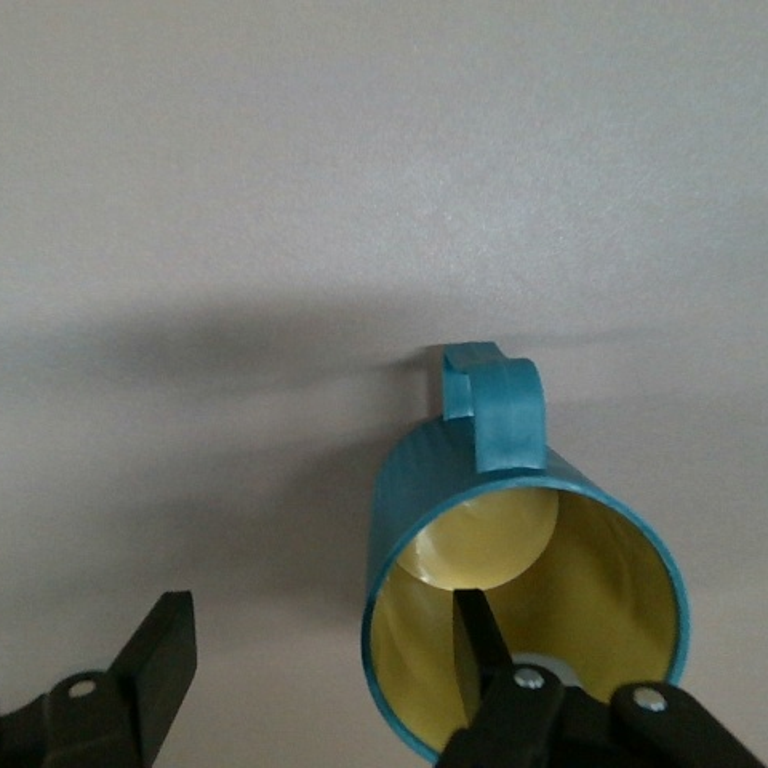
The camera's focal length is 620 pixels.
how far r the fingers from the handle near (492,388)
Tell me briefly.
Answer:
I'd put it at 7.4 centimeters.
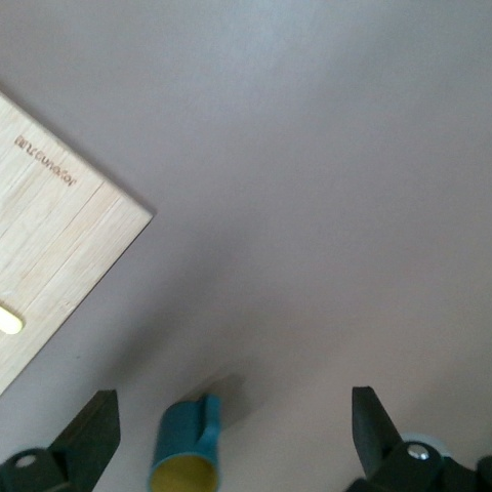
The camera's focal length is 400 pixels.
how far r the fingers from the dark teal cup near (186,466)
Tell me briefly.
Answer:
I'd put it at 34.4 centimeters.
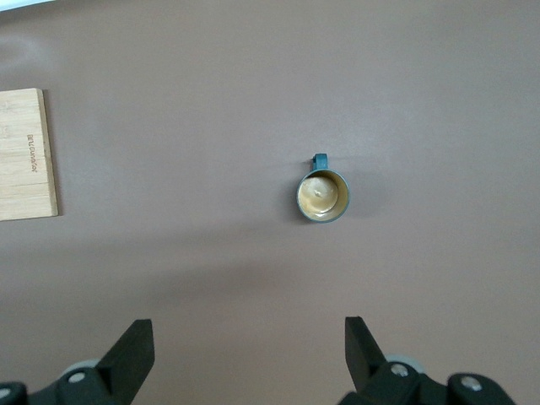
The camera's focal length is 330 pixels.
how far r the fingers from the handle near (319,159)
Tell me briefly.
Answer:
I'd put it at 40.4 centimeters.
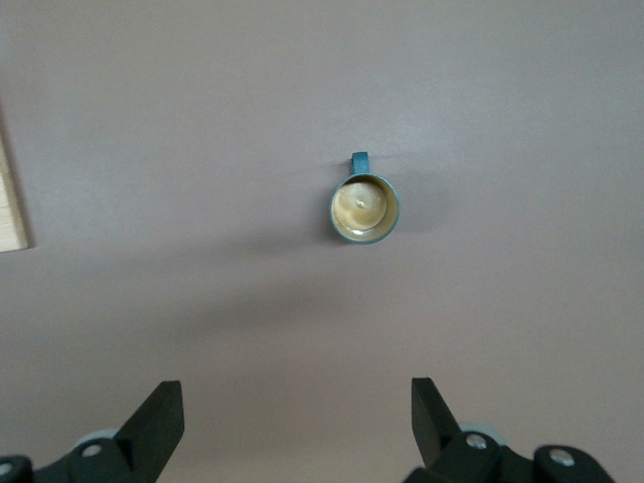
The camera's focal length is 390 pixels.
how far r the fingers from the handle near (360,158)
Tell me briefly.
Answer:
I'd put it at 36.4 centimeters.
